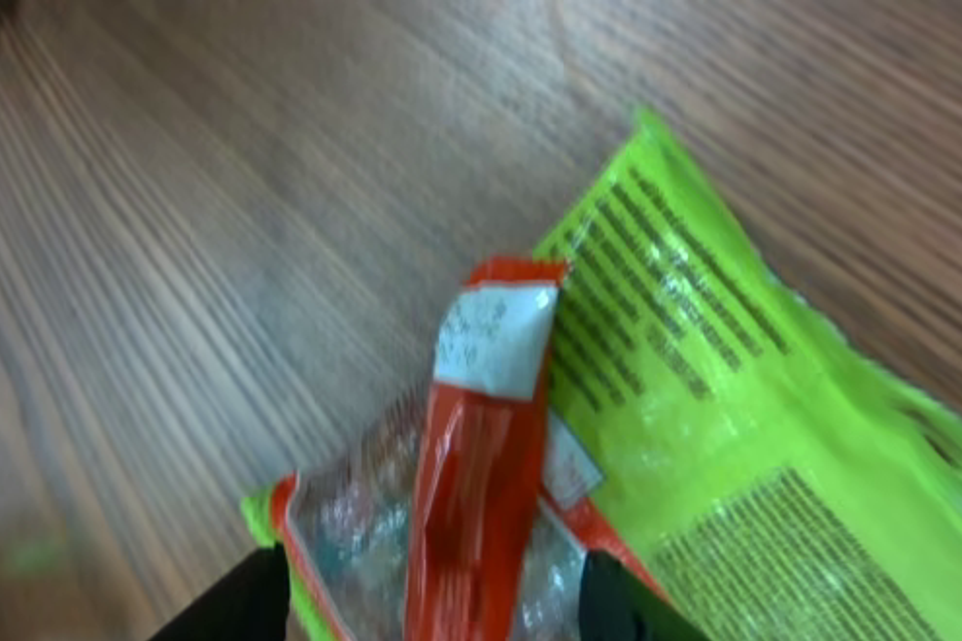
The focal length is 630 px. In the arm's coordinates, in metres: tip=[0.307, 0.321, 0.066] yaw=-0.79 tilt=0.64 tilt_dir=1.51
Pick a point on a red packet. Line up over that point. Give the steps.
Red packet: at (481, 469)
Where the gripper would land: (533, 513)
Error right in the picture ≈ -0.009 m
Error up in the picture ≈ 0.011 m
Picture right, in the arm's axes = (cos(yaw), sin(yaw)) = (cos(-0.79), sin(-0.79)) = (0.704, -0.710)
Picture up, in the arm's axes = (-sin(yaw), cos(yaw)) = (0.710, 0.704)
Move = error right × picture right + error up × picture up = -0.009 × (0.704, -0.710) + 0.011 × (0.710, 0.704) = (0.001, 0.014) m
Target = tip + move = (0.307, 0.321) + (0.001, 0.014) = (0.308, 0.335) m
Length of the move = √(0.001² + 0.014²) = 0.014 m
Already lined up (within 0.02 m)? 0.014 < 0.02, so yes
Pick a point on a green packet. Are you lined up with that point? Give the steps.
Green packet: at (838, 525)
Where the gripper would land: (533, 513)
Error right in the picture ≈ 0.059 m
Error up in the picture ≈ 0.001 m
Picture right, in the arm's axes = (cos(yaw), sin(yaw)) = (cos(-0.79), sin(-0.79)) = (0.704, -0.710)
Picture up, in the arm's axes = (-sin(yaw), cos(yaw)) = (0.710, 0.704)
Move = error right × picture right + error up × picture up = 0.059 × (0.704, -0.710) + 0.001 × (0.710, 0.704) = (0.042, -0.041) m
Target = tip + move = (0.307, 0.321) + (0.042, -0.041) = (0.349, 0.280) m
Length of the move = √(0.042² + (-0.041)²) = 0.059 m
Lined up (within 0.02 m)? 0.059 ≥ 0.02, so no
